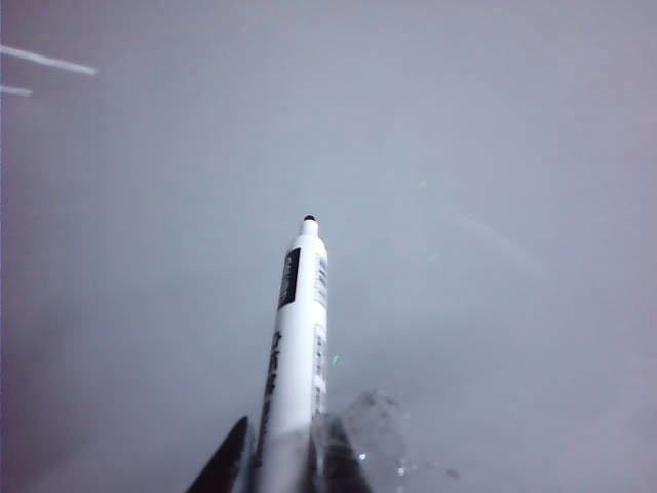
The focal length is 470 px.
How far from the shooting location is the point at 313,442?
0.087 meters

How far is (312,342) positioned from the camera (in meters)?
0.120

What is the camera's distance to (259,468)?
0.284 ft

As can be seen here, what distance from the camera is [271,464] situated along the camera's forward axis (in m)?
0.087

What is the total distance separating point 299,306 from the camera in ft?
0.424

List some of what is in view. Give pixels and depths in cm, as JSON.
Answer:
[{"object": "marker pen", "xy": [298, 339], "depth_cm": 11.9}]
